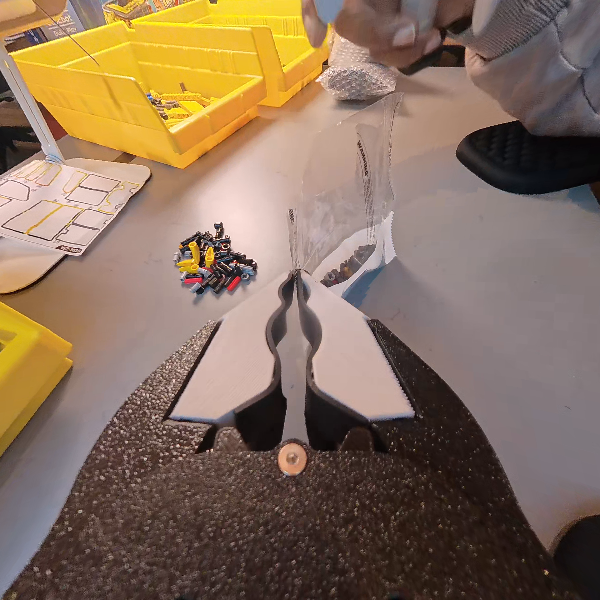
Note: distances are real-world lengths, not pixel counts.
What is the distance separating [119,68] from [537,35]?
610 mm

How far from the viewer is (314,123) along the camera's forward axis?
0.405 meters

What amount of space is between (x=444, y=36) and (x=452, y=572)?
1.026 ft

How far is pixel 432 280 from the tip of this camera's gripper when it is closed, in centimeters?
13.6

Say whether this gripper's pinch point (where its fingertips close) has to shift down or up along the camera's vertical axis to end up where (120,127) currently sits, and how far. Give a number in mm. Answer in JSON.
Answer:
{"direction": "up", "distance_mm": 216}

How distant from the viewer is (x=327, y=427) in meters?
0.075

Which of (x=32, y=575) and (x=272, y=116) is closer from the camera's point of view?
(x=32, y=575)

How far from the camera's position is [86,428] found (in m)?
0.170

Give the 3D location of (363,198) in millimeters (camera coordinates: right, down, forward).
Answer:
(42, -67, 165)

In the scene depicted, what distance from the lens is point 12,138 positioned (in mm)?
1752

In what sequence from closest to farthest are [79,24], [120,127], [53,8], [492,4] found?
[492,4] → [53,8] → [120,127] → [79,24]

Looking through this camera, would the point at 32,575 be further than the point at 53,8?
No

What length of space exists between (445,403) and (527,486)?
13.7 cm

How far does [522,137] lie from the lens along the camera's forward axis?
1.008 feet

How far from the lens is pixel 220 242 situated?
0.836 ft

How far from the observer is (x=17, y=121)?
76.19 inches

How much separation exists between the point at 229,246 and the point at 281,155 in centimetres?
19.0

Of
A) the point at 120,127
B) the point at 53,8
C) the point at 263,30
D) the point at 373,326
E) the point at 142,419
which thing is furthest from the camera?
the point at 263,30

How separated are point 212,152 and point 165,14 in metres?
0.350

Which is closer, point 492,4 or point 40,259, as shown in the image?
point 492,4

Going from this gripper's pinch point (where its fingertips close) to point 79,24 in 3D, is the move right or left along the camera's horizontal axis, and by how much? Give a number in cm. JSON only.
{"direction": "left", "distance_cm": 35.0}

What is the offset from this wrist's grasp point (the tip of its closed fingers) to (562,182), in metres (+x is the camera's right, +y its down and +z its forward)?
(0.281, -0.112, 0.117)

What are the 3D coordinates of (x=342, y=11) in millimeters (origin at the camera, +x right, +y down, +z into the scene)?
(31, -211, 184)

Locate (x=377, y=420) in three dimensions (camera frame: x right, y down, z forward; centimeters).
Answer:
(2.0, 3.0, 6.4)

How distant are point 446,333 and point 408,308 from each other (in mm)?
33

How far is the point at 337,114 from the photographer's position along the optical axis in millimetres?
420

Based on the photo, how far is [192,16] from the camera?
51.3 cm
